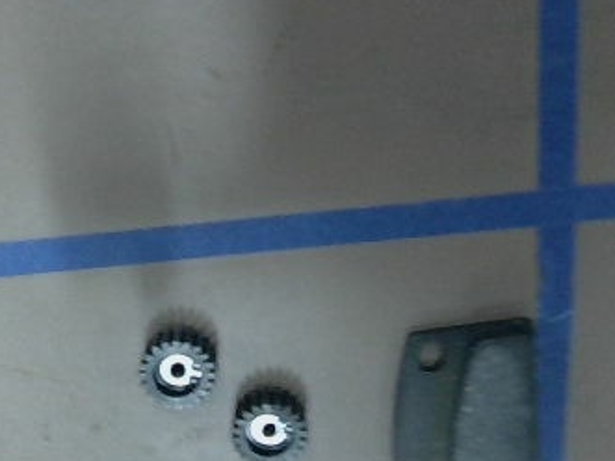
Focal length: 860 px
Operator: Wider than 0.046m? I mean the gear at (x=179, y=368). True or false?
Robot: false
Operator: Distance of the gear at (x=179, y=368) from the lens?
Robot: That's 24.5cm.
